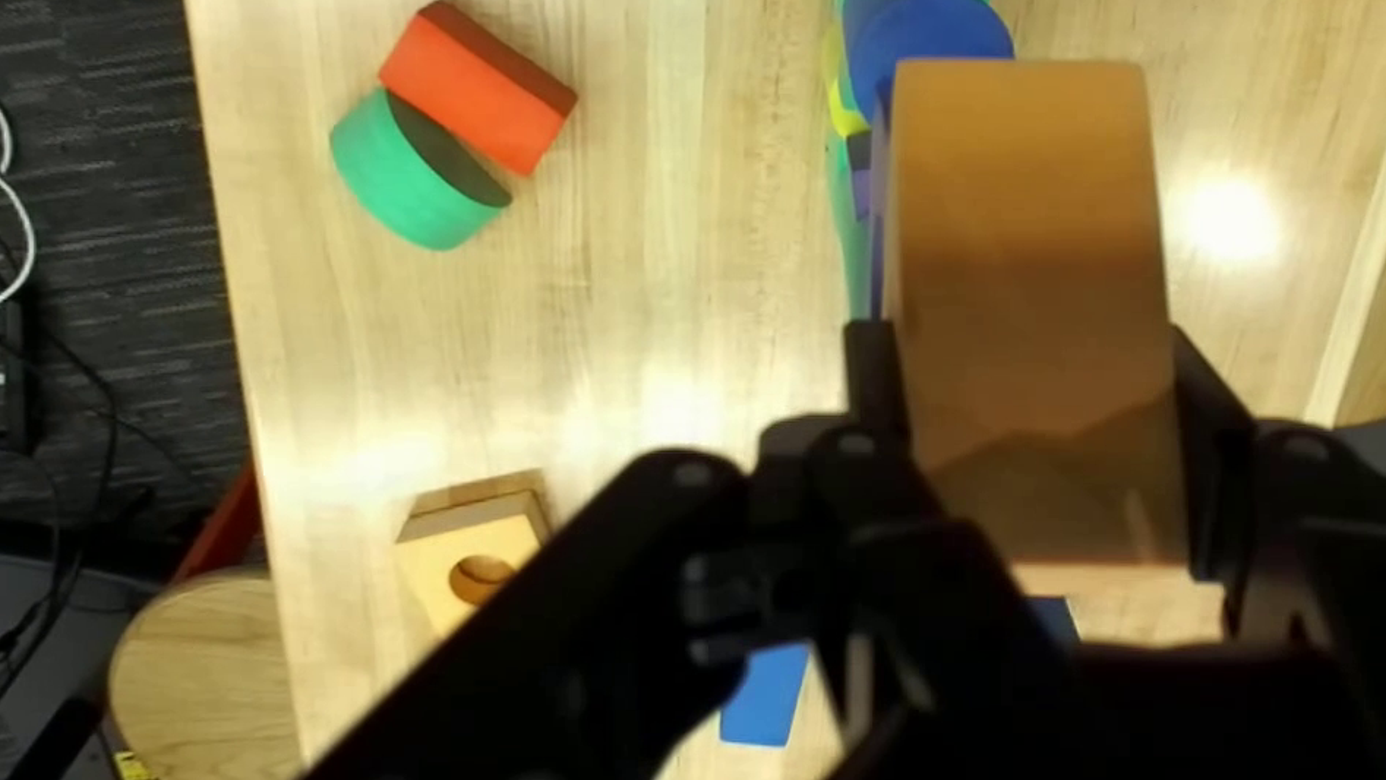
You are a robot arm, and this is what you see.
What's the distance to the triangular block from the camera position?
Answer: 6.2 inches
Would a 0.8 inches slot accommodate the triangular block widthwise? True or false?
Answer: False
